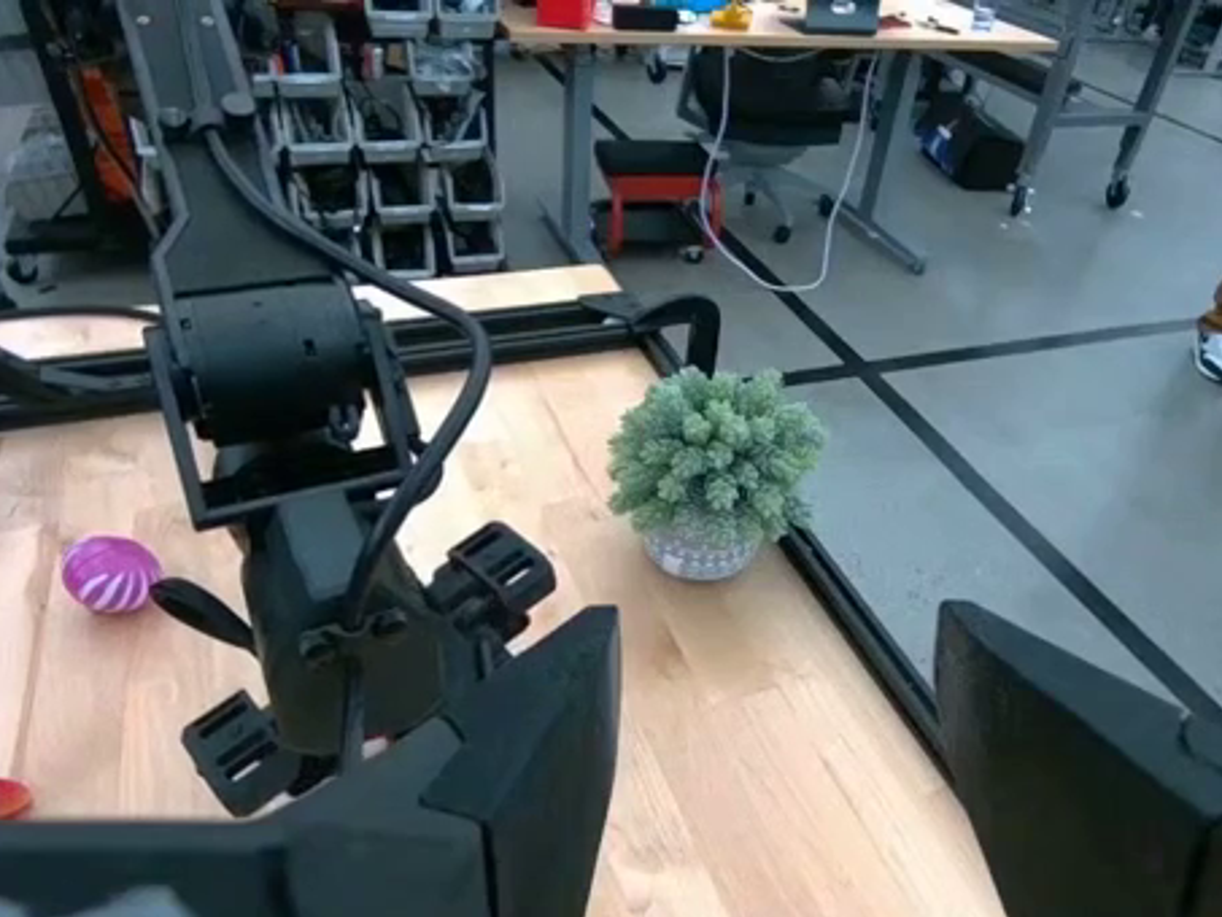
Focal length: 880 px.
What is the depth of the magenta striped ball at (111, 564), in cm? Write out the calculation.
Physical span ≈ 4.5 cm
Edge pixels: (111, 538), (111, 610)
Span in pixels = 610 - 538 = 72 px
Depth = focal length · physical span / span in pixels = 880 · 4.5 / 72 = 55.0 cm
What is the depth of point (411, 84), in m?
2.104
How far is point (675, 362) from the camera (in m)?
0.832
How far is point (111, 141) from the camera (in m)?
2.344
